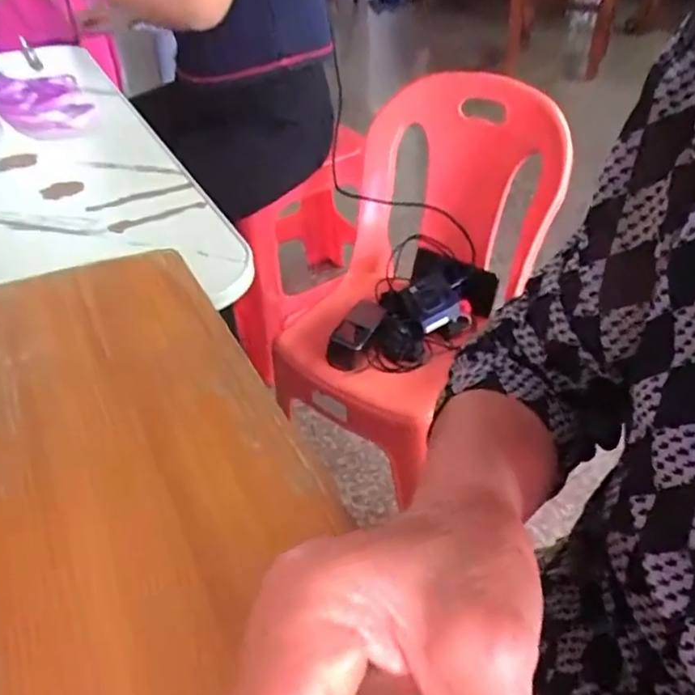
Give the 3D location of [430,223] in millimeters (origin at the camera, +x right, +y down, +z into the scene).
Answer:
(141, -212, 1054)

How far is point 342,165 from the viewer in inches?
48.92

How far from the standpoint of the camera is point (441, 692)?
136mm

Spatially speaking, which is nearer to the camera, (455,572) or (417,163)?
(455,572)

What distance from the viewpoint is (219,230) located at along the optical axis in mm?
557

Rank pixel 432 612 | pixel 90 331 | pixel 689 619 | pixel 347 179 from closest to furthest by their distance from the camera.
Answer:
pixel 432 612, pixel 689 619, pixel 90 331, pixel 347 179

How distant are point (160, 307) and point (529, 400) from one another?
22.6cm

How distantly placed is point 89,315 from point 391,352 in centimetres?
64.4

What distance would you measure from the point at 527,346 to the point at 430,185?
781mm

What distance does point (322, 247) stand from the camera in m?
1.762

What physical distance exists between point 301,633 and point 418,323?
2.889 ft

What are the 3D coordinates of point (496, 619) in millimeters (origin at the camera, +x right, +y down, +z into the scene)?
(35, 63, 144)

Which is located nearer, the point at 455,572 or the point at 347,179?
the point at 455,572

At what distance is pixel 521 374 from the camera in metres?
0.311

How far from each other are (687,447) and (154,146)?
2.067 feet

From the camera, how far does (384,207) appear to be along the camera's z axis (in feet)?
3.478

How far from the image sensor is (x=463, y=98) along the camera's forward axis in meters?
0.980

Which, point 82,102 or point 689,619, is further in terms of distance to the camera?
point 82,102

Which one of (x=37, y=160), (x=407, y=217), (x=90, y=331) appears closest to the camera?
(x=90, y=331)

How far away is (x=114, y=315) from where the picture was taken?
0.376m

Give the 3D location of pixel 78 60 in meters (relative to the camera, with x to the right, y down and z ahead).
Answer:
(-0.395, -0.421, 0.906)

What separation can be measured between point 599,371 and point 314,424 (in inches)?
43.37

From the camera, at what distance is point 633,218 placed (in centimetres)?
25.6
